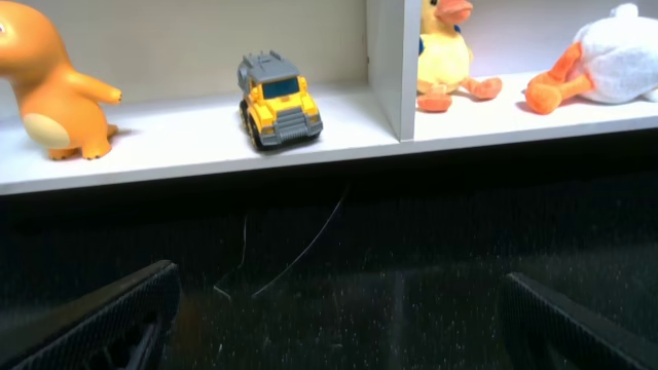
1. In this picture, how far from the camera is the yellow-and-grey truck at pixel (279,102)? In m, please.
Approx. 0.282 m
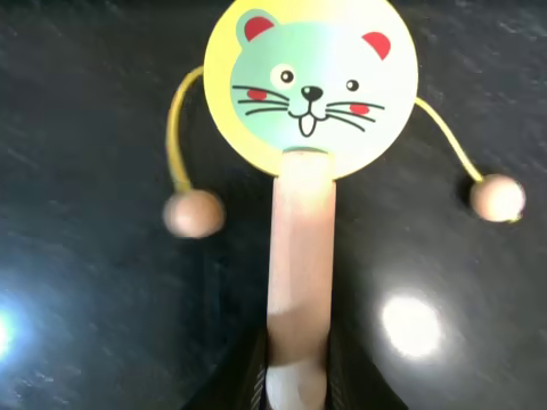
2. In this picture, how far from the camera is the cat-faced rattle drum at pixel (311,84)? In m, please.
Approx. 0.082 m
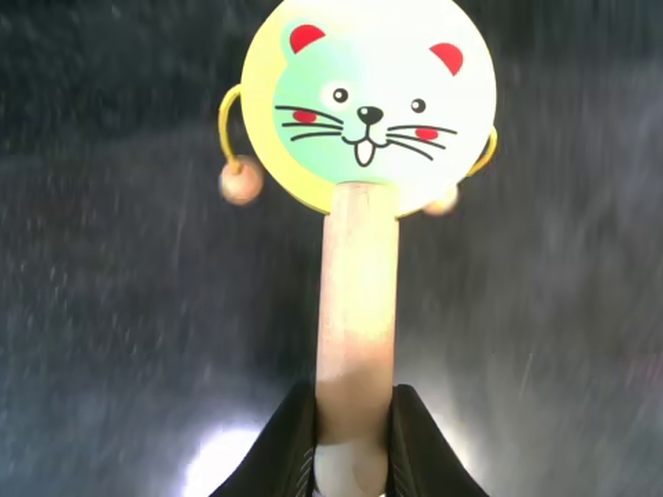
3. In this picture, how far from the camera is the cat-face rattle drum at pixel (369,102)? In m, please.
Approx. 0.091 m
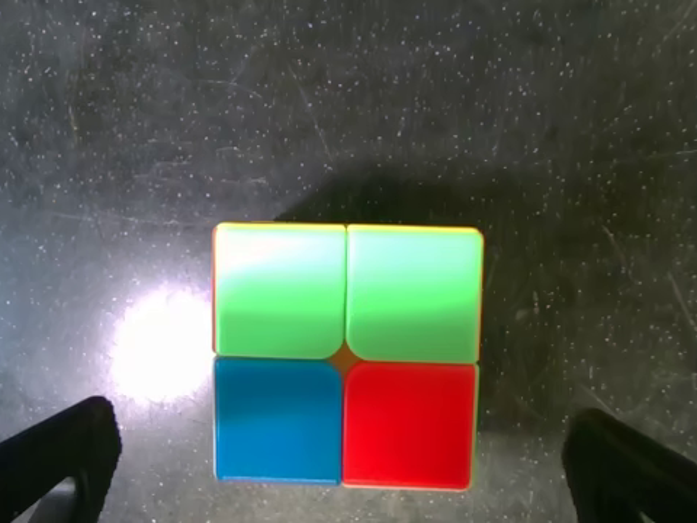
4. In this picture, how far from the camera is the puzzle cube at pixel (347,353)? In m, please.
Approx. 0.090 m
